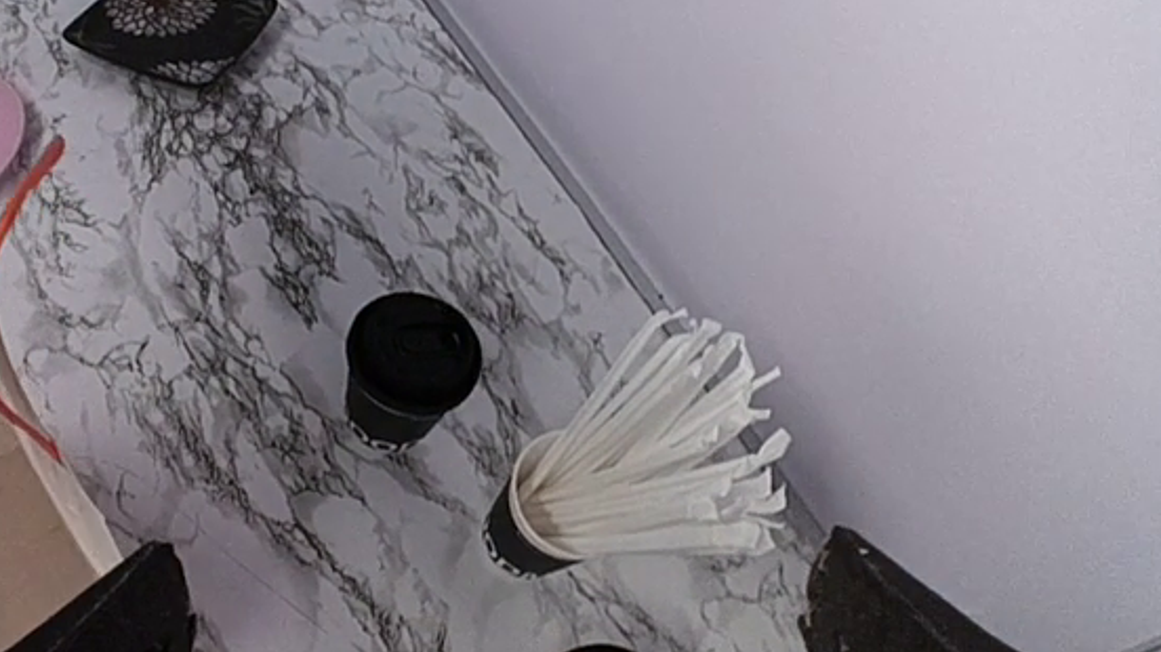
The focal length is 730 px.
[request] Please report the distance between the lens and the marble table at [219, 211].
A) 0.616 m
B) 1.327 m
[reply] A
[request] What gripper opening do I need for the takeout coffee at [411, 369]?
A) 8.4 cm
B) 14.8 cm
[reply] A
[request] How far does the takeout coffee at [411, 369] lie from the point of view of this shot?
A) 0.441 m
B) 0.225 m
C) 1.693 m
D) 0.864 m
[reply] A
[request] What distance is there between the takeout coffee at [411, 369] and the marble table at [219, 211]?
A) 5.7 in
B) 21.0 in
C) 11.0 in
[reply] C
